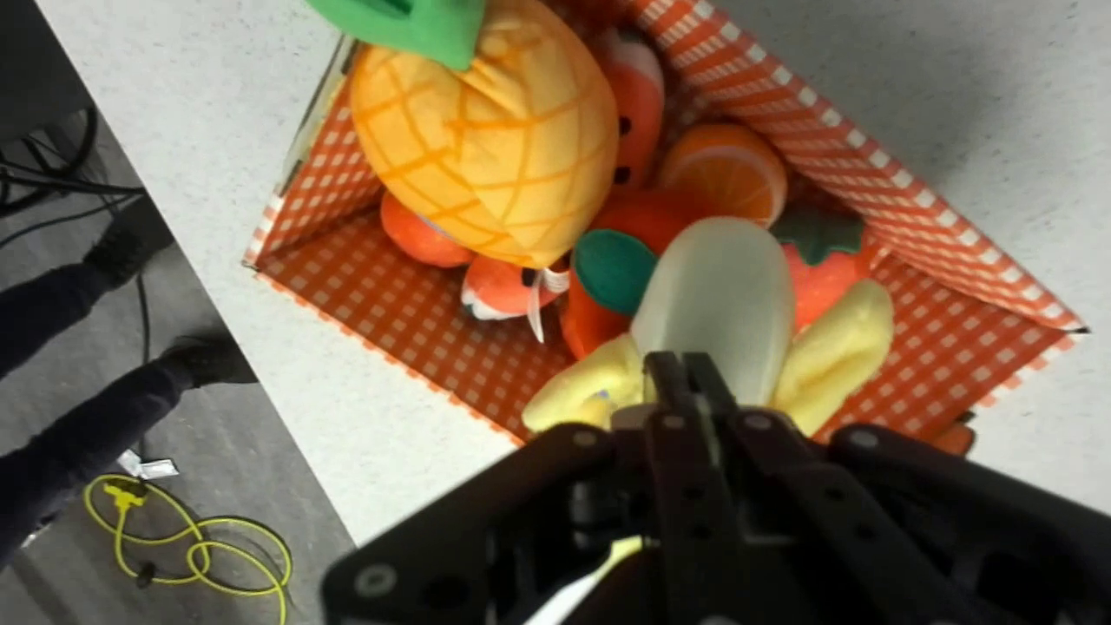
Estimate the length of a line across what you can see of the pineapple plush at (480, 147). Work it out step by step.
True size ~ 7.6 cm
Opposite edges: (385, 184), (614, 96)
Size in the image = sqrt((614 - 385)**2 + (184 - 96)**2) = 245 px
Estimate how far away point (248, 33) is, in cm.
31.0
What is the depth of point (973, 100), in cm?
28.4
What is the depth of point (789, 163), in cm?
27.0
